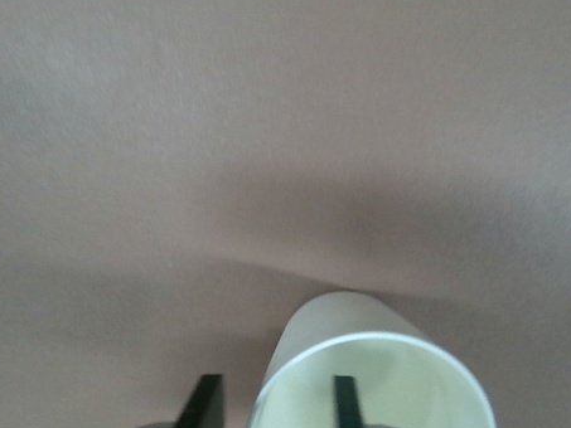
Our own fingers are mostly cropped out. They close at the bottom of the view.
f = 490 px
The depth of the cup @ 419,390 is 21 cm.
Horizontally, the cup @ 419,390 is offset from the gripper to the right.
